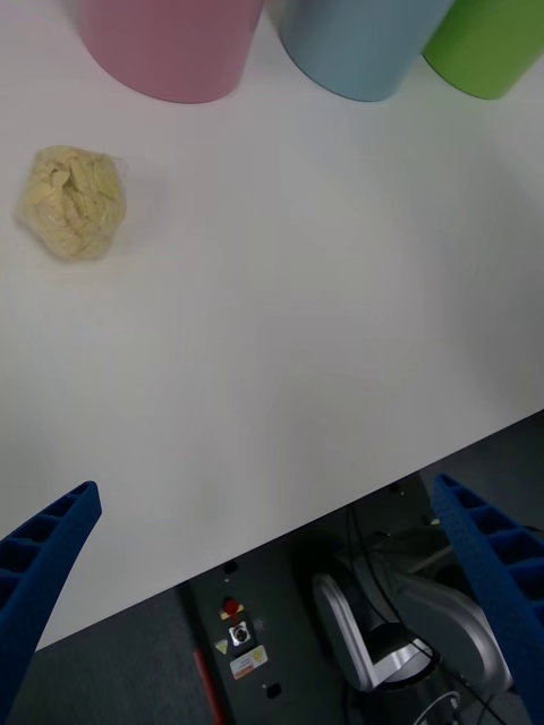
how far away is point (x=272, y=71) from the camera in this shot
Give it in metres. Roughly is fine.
0.45 m

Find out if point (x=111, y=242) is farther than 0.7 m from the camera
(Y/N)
N

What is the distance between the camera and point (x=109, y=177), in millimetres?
285 mm

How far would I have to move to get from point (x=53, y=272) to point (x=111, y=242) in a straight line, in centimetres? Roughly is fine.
5 cm

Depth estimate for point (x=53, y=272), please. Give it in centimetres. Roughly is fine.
30 cm

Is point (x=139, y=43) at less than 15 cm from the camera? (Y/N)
N

